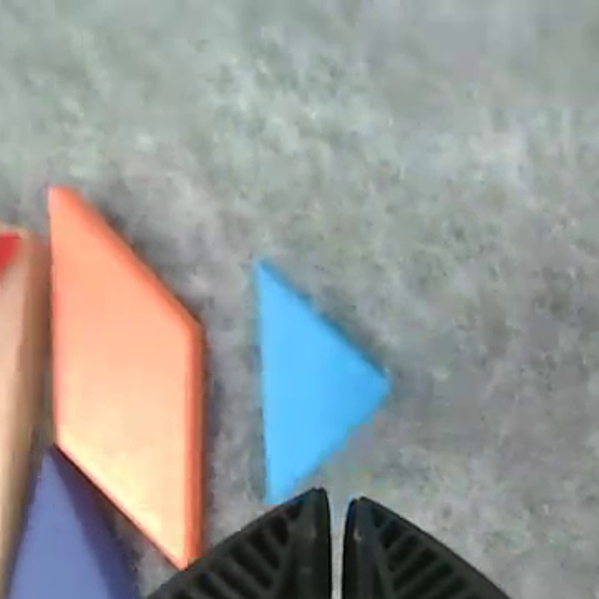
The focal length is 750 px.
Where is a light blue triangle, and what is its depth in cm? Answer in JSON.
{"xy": [306, 389], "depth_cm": 13.8}
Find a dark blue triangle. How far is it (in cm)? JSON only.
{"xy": [58, 579], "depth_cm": 14.3}
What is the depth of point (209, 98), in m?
0.14
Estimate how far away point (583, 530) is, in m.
0.15
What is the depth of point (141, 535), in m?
0.15
